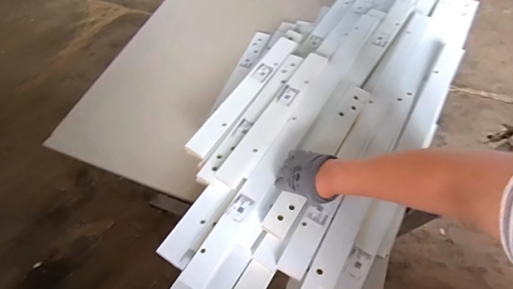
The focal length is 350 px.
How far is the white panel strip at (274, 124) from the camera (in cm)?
80.0
